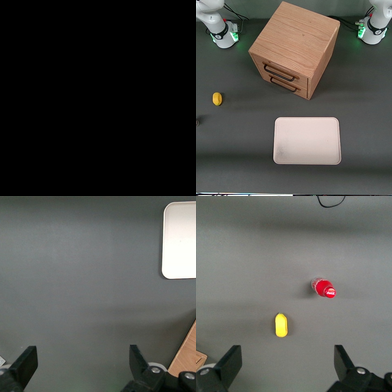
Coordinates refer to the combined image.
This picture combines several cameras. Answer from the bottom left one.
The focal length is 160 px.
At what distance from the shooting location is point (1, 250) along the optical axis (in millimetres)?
572

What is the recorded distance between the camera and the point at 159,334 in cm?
64.4

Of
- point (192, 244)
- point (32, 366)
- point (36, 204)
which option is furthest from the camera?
point (192, 244)

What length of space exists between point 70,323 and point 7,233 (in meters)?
0.41

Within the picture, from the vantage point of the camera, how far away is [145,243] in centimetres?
58.2

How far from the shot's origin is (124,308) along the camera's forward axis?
2.040ft

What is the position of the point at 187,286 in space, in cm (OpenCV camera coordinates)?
(34.2, -2.9, 61.3)

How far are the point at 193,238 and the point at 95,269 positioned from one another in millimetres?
372

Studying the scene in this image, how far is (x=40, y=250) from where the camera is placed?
1.888 feet

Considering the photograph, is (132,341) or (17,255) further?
(132,341)

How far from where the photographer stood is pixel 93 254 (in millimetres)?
583

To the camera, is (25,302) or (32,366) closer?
(32,366)

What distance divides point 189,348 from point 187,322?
0.322 ft

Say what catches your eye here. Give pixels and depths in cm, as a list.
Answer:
- tray (194, 239): 58.2 cm

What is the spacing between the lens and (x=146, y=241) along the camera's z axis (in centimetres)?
58.1

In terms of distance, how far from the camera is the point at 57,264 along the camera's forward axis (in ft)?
1.92

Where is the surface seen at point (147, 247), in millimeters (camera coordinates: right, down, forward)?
(182, -171, 584)

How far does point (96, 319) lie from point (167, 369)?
37.1cm
